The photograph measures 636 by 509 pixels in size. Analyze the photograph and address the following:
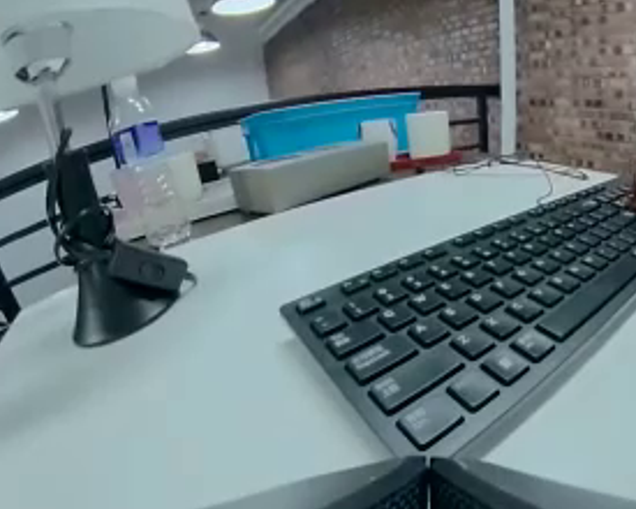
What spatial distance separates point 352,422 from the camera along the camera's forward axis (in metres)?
0.136

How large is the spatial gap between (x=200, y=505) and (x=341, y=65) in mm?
4423

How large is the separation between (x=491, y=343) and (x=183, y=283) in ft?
0.912

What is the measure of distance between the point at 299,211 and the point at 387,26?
336.1cm

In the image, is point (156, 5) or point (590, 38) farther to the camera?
point (590, 38)

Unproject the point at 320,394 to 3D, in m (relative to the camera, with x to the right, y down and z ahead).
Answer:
(-0.001, 0.064, 0.156)

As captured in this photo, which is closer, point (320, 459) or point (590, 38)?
point (320, 459)

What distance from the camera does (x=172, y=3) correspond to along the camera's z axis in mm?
220

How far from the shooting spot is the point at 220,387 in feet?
0.586

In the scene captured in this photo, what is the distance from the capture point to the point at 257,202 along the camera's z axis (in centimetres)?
51.9

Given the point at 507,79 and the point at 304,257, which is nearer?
the point at 304,257

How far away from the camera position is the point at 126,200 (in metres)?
0.530

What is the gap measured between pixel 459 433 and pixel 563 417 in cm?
4.6

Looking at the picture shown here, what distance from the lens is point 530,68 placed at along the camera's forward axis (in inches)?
70.60

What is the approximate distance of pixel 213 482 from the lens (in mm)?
124

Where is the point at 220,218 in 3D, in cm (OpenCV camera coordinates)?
(-15.3, -5.7, 56.8)

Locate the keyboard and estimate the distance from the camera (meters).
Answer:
[484,304], 0.155 meters

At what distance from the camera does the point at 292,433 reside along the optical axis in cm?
13.8
